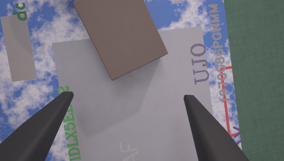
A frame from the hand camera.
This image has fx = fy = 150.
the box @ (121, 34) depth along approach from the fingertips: 4.0 centimetres
